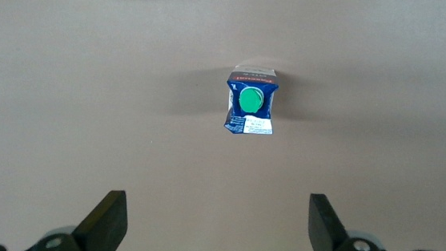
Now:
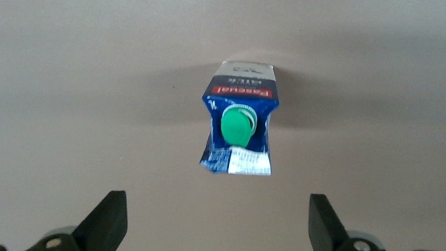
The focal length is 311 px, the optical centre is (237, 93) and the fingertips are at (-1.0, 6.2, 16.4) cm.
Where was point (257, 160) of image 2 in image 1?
[263, 124]
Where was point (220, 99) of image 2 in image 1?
[239, 82]
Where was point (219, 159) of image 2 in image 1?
[237, 123]
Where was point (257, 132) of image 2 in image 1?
[263, 105]
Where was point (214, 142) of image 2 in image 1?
[234, 111]
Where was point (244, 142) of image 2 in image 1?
[255, 110]
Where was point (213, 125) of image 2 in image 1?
[233, 100]
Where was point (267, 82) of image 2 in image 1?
[270, 76]
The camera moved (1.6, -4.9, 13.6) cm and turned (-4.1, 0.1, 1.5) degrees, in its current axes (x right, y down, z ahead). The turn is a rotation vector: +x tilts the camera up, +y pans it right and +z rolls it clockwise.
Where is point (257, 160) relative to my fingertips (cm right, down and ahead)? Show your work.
Match in image 1: (263, 124)
Lens distortion: small
Corrected for the turn = (263, 124) rotated by (4.1, -0.1, -1.5) degrees = (263, 101)
Shift in y = 101 - 160 = -59 px
Pixels from centre = 101 - 93 = 8 px
Depth = (focal length · move down - pixels from centre · move ahead) / shift = (311 · (-4.9) - 8 · 13.6) / (-59) = (-1523.9 - 108.8) / (-59) = -1632.7 / (-59) = 27.7 cm
Right of the camera = (x - centre x) · depth / focal length = (257 - 237) · 27.7 / 311 = 1.8 cm
Down from the camera = (y - centre y) · depth / focal length = (160 - 93) · 27.7 / 311 = 6.0 cm
From the fingertips = (right, down, depth) - fingertips = (1.8, 6.0, 27.7) - (-1.0, 6.2, 16.4) = (2.8, -0.2, 11.3) cm
Between the fingers? no
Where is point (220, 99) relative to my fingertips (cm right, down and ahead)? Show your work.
Match in image 1: (239, 82)
Lens distortion: small
Corrected for the turn = (239, 82) rotated by (4.1, -0.1, -1.5) degrees = (238, 60)
Shift in y = 60 - 99 = -39 px
Pixels from centre = 60 - 93 = -33 px
Depth = (focal length · move down - pixels from centre · move ahead) / shift = (311 · (-4.9) - (-33) · 13.6) / (-39) = (-1523.9 - (-448.8)) / (-39) = -1075.1 / (-39) = 27.6 cm
Right of the camera = (x - centre x) · depth / focal length = (220 - 237) · 27.6 / 311 = -1.5 cm
Down from the camera = (y - centre y) · depth / focal length = (99 - 93) · 27.6 / 311 = 0.5 cm
From the fingertips = (right, down, depth) - fingertips = (-1.5, 0.5, 27.6) - (-1.0, 6.2, 16.4) = (-0.5, -5.7, 11.2) cm
Between the fingers? no
